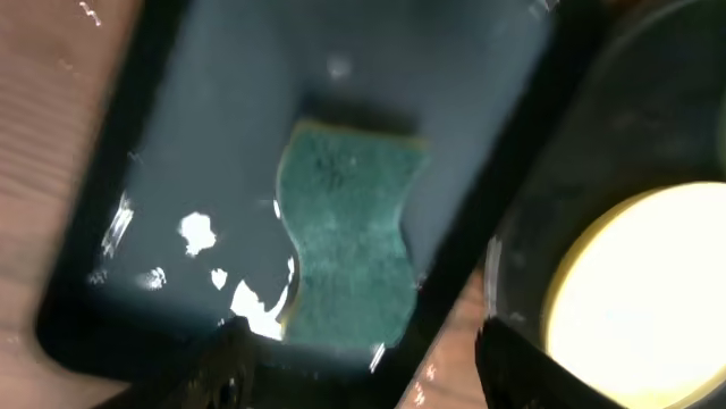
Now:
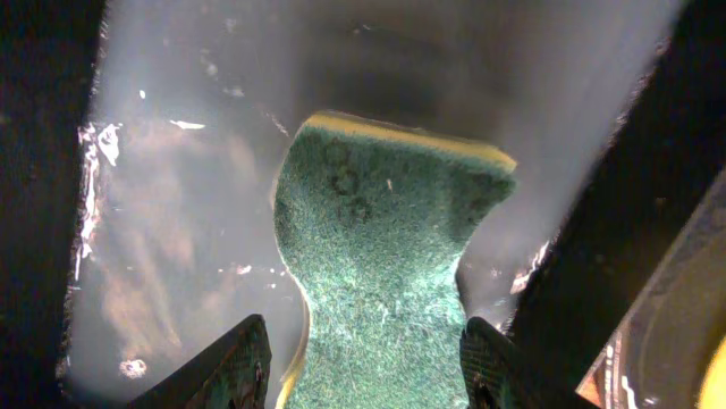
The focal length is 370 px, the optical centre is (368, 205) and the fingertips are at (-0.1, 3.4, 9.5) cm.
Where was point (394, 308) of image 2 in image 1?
[360, 243]
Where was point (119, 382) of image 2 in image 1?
[140, 288]
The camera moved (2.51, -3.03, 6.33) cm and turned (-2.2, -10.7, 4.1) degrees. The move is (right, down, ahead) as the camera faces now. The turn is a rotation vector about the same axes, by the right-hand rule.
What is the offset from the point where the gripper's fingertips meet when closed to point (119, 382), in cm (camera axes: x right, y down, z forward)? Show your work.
Match in image 1: (140, 288)
Lens distortion: small
Without the rotation = (140, 288) rotated by (2.2, 10.7, -4.1) degrees = (233, 279)
Disparity in x = 233 − 119 = 114 px
Pixels from centre = 233 − 368 = -135 px
Depth = (focal length × move right − pixels from centre × move ahead) / disparity = (370 × 2.51 − (-135) × 6.33) / 114 = (928.7 − (-854.55)) / 114 = 1783.25 / 114 = 15.6 cm
Right of the camera ≈ -10.7 cm
Down from the camera ≈ 7.5 cm
Offset = (right, down, depth) − fingertips = (-10.7, 7.5, 15.6) − (-0.1, 3.4, 9.5) = (-10.6, 4.1, 6.1) cm
Is that point where the fingertips would close? no
